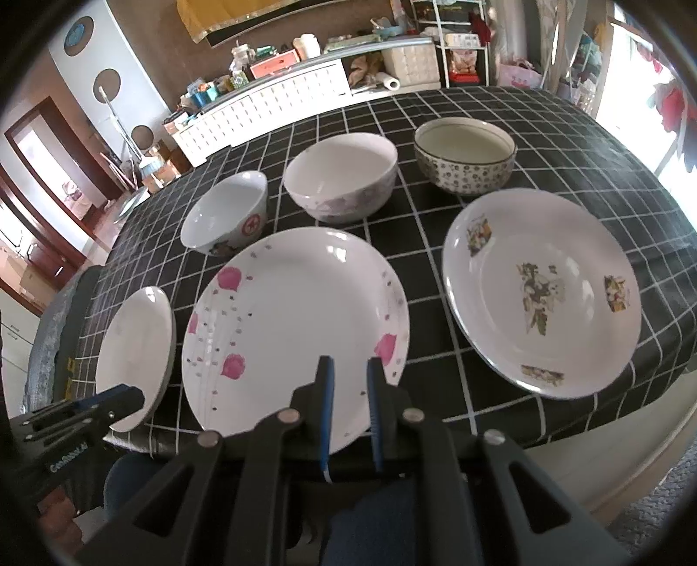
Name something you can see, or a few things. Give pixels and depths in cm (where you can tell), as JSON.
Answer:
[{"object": "white grid", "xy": [566, 144]}, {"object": "dark-patterned bowl", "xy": [464, 155], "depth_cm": 23.2}, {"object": "plain white plate", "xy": [134, 356], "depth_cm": 24.5}, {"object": "pink-flower plate", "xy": [296, 327], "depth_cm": 21.3}]

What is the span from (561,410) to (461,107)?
1.547ft

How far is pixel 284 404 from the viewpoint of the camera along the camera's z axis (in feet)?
0.60

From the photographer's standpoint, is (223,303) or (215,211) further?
(215,211)

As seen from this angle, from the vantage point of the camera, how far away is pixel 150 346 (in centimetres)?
24.4

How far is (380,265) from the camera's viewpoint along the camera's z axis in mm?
187

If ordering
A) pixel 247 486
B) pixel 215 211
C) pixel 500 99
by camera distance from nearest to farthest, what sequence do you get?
pixel 247 486, pixel 215 211, pixel 500 99

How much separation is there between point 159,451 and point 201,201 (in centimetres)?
29.7

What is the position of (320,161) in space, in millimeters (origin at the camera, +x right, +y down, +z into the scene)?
(-32, -147, 264)

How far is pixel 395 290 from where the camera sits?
17.6cm

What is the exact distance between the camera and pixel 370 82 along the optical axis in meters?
1.30

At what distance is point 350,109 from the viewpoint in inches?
16.84

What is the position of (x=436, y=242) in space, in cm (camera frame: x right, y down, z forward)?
(7.8, -4.8, 22.8)

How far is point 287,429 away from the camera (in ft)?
0.23

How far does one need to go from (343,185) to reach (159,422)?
12.75 inches

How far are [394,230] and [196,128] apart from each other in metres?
1.73

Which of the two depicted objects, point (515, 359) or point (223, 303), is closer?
point (515, 359)

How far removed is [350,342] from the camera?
0.19m
